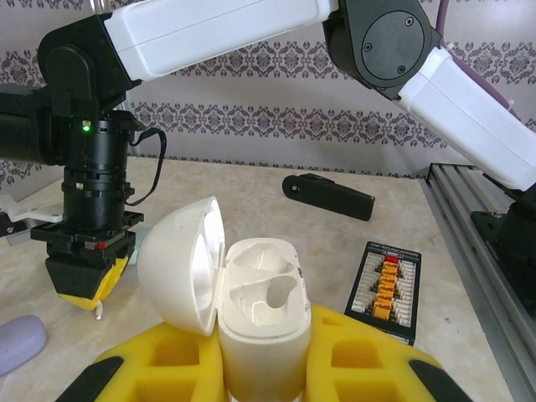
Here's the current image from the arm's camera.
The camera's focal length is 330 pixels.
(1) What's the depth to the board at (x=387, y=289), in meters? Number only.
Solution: 0.353
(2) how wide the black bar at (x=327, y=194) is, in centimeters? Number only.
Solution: 4.9
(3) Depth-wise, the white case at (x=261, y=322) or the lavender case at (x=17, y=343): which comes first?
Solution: white case
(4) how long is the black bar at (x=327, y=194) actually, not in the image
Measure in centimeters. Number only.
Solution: 15.7
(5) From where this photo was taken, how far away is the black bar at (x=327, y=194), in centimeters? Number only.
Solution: 54.1
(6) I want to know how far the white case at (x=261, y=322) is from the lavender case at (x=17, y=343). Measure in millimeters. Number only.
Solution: 336
